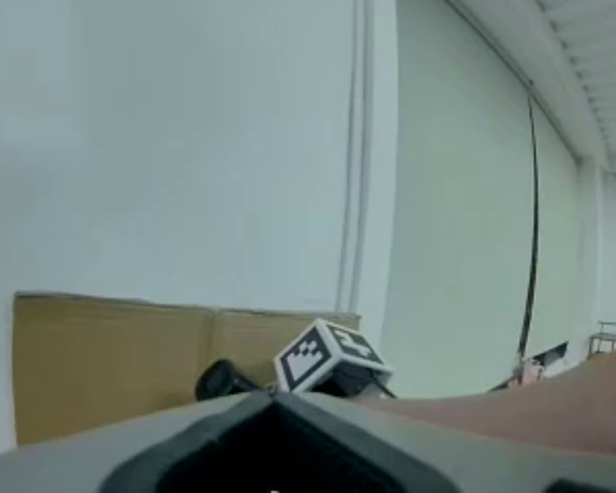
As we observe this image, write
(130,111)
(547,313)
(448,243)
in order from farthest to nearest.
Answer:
(547,313)
(448,243)
(130,111)

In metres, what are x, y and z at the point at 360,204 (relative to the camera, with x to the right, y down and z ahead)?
(0.113, -0.090, 0.663)

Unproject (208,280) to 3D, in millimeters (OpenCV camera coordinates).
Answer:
(-163, 57, 489)

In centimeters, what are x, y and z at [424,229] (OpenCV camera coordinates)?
(41.1, -6.1, 107.7)

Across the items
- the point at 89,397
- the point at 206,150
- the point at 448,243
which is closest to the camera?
the point at 89,397

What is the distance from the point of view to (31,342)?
32.6 centimetres

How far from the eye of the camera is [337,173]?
2.135ft

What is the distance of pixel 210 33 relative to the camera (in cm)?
48.4

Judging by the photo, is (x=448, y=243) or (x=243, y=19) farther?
(x=448, y=243)

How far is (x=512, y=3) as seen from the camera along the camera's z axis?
53.39 inches

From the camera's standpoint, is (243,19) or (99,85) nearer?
(99,85)

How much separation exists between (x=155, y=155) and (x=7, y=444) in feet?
1.701

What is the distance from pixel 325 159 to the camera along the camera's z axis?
0.631m

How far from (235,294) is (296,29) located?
22.51 inches

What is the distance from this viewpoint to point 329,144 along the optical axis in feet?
2.096

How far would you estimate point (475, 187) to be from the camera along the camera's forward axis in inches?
51.43

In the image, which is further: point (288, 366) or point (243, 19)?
point (243, 19)

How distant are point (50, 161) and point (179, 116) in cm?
21.5

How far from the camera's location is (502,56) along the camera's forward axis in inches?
64.71

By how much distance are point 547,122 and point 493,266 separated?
1685 mm

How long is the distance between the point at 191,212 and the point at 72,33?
360 mm

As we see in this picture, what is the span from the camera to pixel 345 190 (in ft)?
2.173

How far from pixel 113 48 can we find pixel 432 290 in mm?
1155
